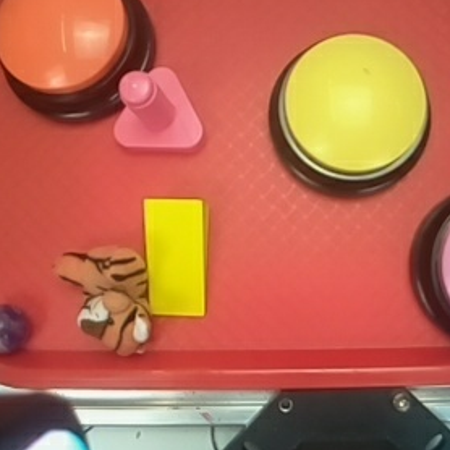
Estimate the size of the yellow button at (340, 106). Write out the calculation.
Real span ≈ 7.4 cm
Edges: (280, 106), (428, 106)
Apparent span = 428 − 280 = 148 px
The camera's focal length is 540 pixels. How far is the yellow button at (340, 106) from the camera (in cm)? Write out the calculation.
Distance = focal length × real span / apparent span = 540 × 7.4 / 148 = 27.0 cm
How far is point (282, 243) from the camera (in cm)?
29.8
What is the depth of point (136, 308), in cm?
27.8
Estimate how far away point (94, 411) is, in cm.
28.9
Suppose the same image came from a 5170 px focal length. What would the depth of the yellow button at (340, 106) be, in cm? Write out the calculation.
Distance = focal length × real span / apparent span = 5170 × 7.4 / 148 = 258.5 cm
